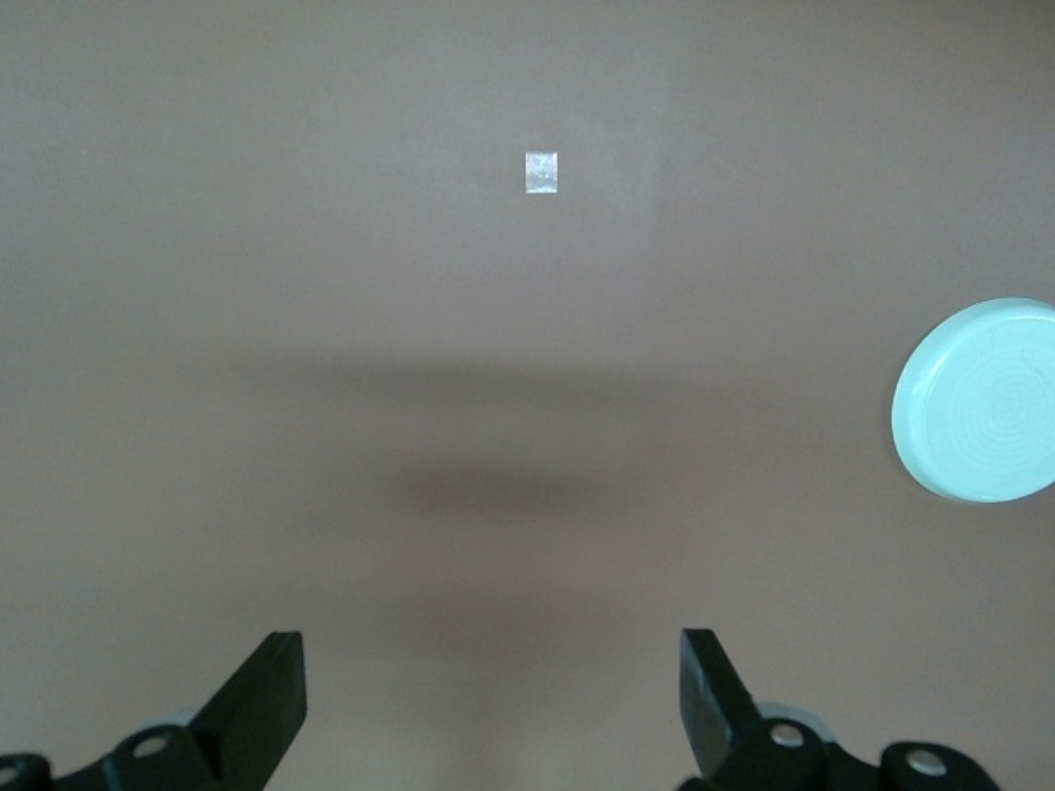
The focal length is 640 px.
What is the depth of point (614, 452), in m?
0.540
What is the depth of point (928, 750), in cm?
9.6
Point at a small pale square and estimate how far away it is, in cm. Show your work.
Position in the image: (539, 163)
Edges: (541, 152), (541, 193)
Size in pixels = 193 - 152 = 41 px
Real size ≈ 3.0 cm
Distance = focal length · real size / size in pixels = 640 · 3.0 / 41 = 46.8 cm
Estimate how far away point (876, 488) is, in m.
0.557
